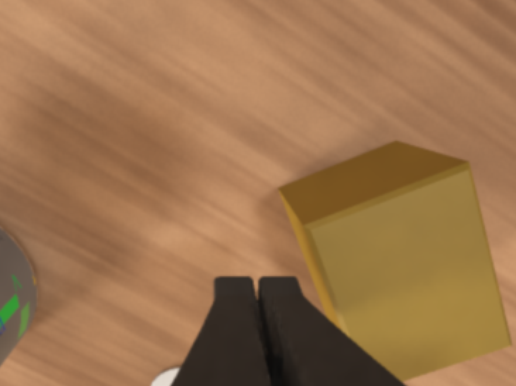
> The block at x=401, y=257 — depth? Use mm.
92
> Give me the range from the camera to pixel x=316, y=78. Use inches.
4.6
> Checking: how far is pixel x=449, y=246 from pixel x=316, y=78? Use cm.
5.5
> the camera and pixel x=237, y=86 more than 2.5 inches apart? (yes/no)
Yes.
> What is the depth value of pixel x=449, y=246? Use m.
0.093
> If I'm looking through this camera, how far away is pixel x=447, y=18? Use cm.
11.8
